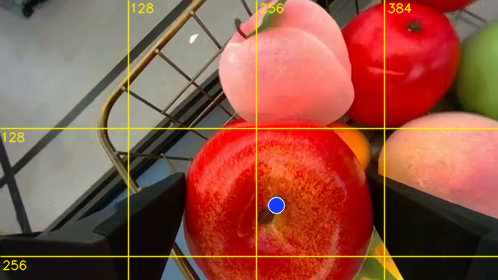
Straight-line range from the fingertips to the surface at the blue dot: 0.9 in.
